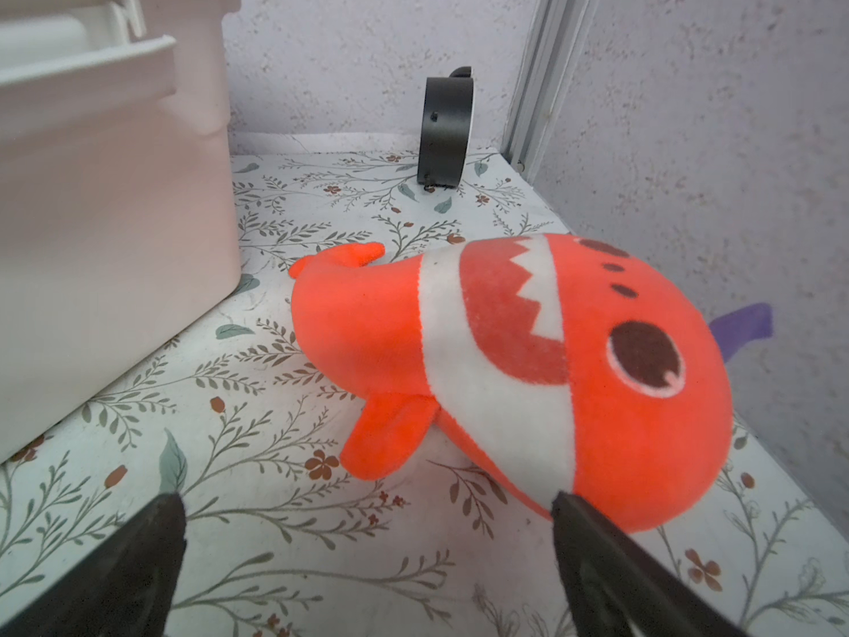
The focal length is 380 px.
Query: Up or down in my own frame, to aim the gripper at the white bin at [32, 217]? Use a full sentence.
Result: To aim directly at the white bin at [32, 217], the end effector must shift, in its own frame, up.
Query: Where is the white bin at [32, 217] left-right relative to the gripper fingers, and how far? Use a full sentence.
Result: Measured sideways from the fingers, the position of the white bin at [32, 217] is 11.4 cm left.
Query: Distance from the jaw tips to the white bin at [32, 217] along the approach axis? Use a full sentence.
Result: The forward distance from the fingertips along the gripper's pointing direction to the white bin at [32, 217] is 6.8 cm.
